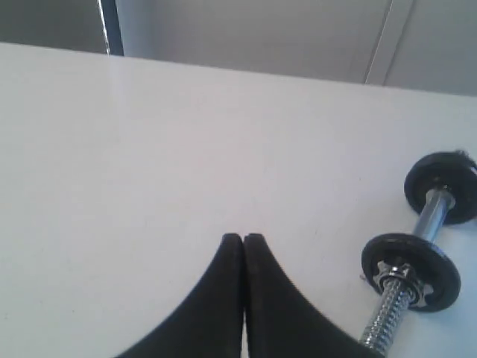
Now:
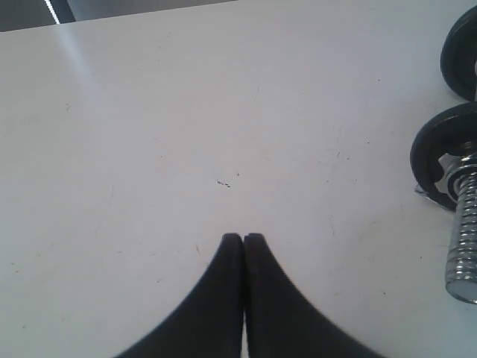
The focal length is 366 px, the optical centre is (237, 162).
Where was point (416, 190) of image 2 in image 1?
[360, 276]
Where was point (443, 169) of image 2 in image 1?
[379, 270]
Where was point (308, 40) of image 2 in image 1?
[316, 125]
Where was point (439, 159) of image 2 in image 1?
[378, 263]
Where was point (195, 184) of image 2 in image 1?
[209, 229]
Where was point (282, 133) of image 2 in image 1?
[279, 204]
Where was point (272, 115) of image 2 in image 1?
[275, 185]
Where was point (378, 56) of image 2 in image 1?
[365, 156]
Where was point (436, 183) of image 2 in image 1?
[374, 277]
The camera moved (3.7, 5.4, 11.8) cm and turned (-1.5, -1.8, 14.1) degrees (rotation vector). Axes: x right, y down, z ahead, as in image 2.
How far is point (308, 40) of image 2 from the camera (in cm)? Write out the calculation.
Same point in image 1: (316, 125)
Lens distortion: small
Without the rotation = (316, 125) rotated by (1.5, 1.8, -14.1) degrees = (316, 95)
Disparity in y = 95 - 40 = 55 px
Pixels from centre = 95 - 162 = -67 px
Depth = (focal length × move down - pixels from centre × move ahead) / disparity = (366 × 5.4 - (-67) × 11.8) / 55 = (1976.4 - (-790.6)) / 55 = 2767 / 55 = 50.3 cm
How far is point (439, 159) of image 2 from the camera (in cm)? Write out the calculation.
Same point in image 1: (378, 263)
Lens distortion: small
Without the rotation = (378, 263) rotated by (1.5, 1.8, -14.1) degrees = (410, 215)
Disparity in y = 215 - 159 = 56 px
Pixels from centre = 215 - 162 = 53 px
Depth = (focal length × move down - pixels from centre × move ahead) / disparity = (366 × 5.4 - 53 × 11.8) / 56 = (1976.4 - 625.4) / 56 = 1351 / 56 = 24.1 cm
